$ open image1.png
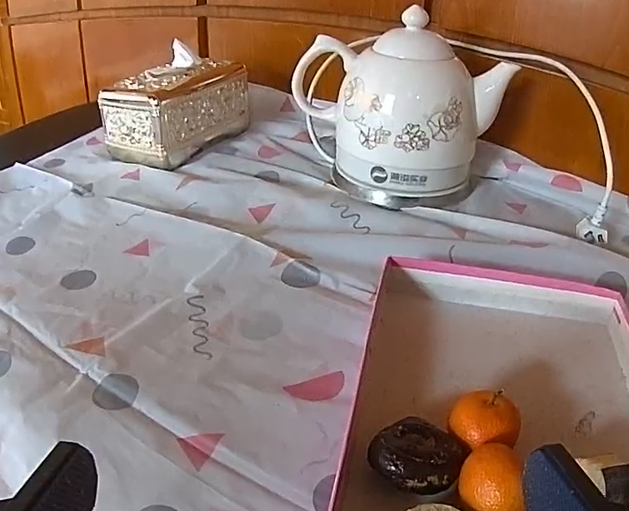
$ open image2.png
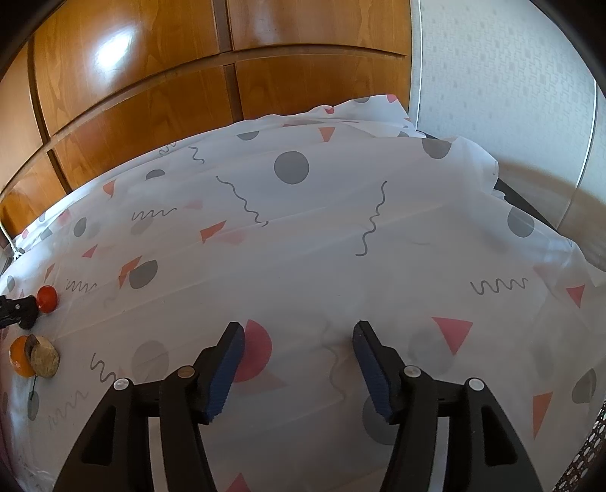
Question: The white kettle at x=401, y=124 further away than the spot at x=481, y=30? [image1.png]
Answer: No

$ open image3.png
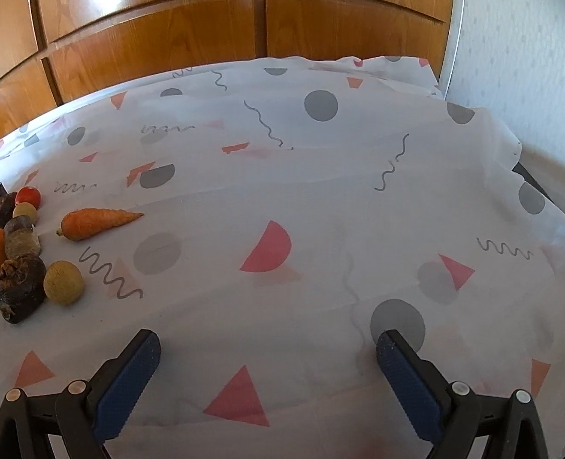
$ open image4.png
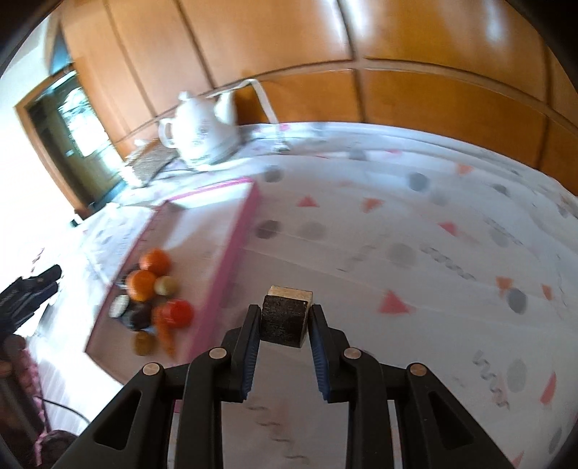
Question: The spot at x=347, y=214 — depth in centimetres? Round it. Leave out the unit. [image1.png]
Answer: 47

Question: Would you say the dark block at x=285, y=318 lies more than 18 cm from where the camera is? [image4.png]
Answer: No

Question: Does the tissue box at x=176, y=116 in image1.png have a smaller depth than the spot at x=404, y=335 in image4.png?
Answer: No

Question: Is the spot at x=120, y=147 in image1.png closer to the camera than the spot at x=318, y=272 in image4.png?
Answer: No

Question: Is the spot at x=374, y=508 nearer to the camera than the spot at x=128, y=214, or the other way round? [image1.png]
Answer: spot at x=374, y=508

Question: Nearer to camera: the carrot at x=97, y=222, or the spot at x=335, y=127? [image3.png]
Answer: carrot at x=97, y=222

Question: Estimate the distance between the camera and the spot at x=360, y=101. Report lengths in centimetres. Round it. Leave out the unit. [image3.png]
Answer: 21

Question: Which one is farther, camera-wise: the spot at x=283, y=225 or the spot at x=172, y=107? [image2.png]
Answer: spot at x=172, y=107

